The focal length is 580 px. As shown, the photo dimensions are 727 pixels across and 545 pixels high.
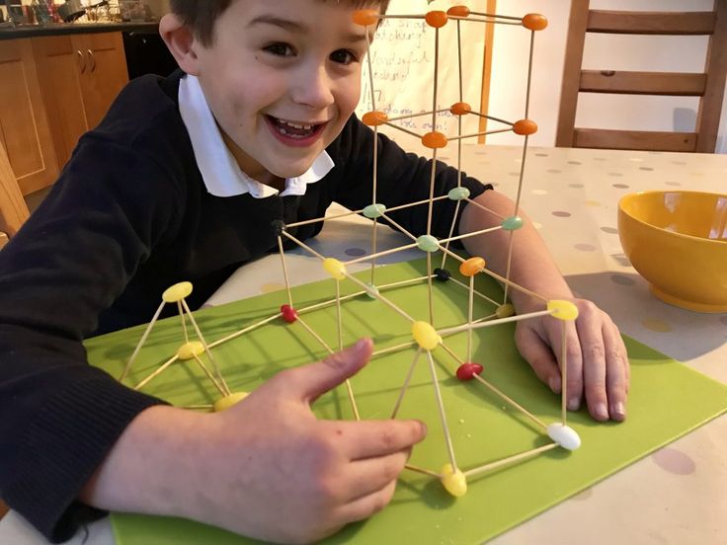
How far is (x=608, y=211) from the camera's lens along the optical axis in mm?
853

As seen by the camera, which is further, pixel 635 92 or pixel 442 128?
pixel 442 128

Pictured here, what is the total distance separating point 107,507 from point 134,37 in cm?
287

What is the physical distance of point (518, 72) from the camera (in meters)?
2.60

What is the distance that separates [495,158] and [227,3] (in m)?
0.68

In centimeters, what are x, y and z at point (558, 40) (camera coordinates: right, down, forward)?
(79, -94, 237)

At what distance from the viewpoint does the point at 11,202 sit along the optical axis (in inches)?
39.3

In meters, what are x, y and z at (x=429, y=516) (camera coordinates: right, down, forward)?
(0.04, 0.14, 0.34)

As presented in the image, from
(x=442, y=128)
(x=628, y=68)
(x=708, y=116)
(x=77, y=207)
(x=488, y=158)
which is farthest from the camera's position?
(x=442, y=128)

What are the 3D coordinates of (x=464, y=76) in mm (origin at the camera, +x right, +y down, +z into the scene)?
(454, -878, 2617)

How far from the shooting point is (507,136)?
261cm

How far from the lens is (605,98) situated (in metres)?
2.34

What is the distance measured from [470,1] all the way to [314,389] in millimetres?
2555

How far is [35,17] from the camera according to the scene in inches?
106

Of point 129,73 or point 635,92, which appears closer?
point 635,92

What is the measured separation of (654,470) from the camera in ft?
1.27

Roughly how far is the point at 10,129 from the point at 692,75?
7.49ft

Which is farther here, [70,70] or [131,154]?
[70,70]

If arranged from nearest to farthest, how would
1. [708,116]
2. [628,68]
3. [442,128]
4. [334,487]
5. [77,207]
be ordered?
[334,487] < [77,207] < [708,116] < [628,68] < [442,128]

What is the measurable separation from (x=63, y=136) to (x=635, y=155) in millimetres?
2330

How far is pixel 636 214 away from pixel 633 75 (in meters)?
0.97

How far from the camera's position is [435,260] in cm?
71

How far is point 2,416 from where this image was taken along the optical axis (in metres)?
0.37
